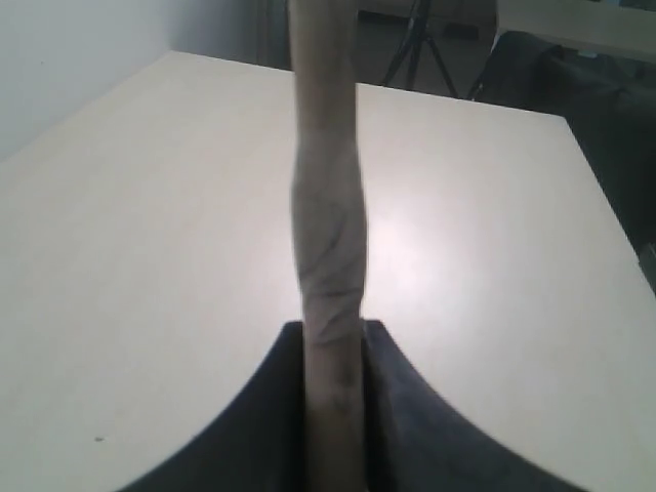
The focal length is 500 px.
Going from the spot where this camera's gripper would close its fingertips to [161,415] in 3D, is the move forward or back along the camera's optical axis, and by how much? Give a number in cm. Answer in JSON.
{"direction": "forward", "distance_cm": 22.4}

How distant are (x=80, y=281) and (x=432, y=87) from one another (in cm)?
248.1

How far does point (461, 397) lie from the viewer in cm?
38.0

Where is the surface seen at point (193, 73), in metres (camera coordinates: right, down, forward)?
(-0.229, -0.259, 0.876)

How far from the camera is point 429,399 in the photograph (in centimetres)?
8.1

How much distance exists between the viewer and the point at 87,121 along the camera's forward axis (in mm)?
683

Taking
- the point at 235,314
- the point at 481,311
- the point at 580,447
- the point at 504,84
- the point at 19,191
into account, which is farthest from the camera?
the point at 504,84

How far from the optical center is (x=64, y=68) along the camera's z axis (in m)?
0.649

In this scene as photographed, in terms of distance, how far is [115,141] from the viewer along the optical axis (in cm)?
64.6

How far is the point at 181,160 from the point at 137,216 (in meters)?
0.126

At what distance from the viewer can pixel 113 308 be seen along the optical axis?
41.7 centimetres

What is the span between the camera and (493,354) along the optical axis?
1.371 feet

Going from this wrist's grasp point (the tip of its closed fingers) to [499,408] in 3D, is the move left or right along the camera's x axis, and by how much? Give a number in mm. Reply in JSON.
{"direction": "right", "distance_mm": 126}

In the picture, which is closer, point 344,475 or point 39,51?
point 344,475

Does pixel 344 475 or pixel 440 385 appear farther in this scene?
pixel 440 385

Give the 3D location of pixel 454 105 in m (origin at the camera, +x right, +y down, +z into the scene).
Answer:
(0.223, -0.206, 0.880)

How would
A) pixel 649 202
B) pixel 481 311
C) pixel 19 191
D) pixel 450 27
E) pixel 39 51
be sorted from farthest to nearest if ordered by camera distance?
pixel 450 27, pixel 649 202, pixel 39 51, pixel 19 191, pixel 481 311

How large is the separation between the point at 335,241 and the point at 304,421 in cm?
3.5

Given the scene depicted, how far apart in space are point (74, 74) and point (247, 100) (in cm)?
24.4

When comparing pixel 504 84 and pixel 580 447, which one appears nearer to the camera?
pixel 580 447

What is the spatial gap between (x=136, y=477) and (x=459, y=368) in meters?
0.242

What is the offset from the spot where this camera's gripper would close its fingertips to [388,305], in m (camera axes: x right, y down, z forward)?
(0.055, 0.042, 0.331)

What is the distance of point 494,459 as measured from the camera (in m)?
0.064

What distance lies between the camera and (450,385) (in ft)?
1.271

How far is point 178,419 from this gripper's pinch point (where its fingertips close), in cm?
26.4

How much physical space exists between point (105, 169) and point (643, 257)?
23.64 inches

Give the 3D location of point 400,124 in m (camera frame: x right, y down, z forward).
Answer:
(0.115, -0.154, 0.785)
